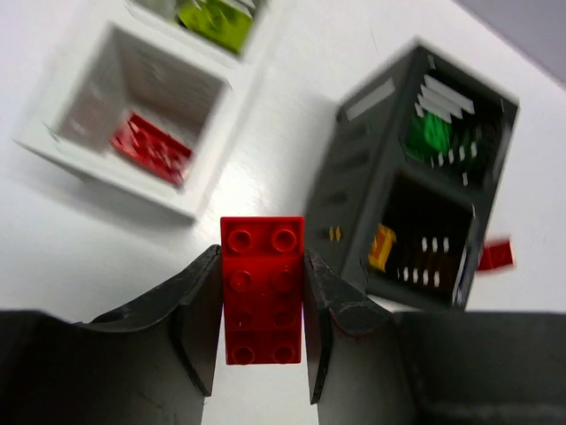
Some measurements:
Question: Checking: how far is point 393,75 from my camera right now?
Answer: ~27.7 centimeters

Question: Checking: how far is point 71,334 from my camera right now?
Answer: ~4.1 centimeters

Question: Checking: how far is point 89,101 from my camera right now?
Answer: ~21.6 centimeters

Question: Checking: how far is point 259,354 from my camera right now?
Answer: ~14.7 centimeters

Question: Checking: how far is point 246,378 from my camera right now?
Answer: ~33.7 centimeters

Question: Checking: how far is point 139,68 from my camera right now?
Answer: ~24.3 centimeters

